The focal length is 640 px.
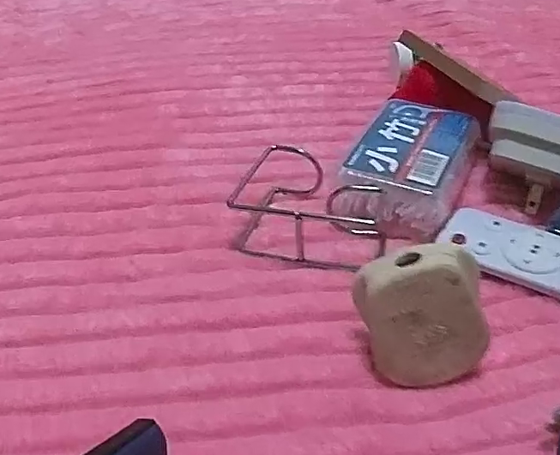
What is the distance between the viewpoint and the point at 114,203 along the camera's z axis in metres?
0.32

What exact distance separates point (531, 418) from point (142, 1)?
1.574 feet

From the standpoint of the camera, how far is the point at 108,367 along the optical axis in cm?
23.8

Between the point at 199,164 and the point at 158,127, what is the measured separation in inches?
1.92

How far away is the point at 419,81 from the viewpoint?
1.180 feet

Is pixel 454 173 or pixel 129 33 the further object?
pixel 129 33

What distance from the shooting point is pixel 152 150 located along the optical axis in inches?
14.01

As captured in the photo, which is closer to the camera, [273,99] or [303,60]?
[273,99]

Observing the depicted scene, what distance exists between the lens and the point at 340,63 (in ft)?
1.43

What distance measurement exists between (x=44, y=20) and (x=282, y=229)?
1.180 feet

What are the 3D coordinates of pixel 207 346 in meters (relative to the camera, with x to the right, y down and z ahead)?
(-0.029, 0.046, 0.245)

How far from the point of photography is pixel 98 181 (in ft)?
1.10

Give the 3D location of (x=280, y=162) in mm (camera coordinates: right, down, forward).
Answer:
(0, -35, 346)

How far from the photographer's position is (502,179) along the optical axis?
330 mm

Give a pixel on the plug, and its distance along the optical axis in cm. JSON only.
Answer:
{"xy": [549, 141], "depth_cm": 28.5}

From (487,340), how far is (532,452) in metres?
0.04

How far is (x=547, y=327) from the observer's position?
0.25 m

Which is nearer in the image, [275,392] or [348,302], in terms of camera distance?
[275,392]
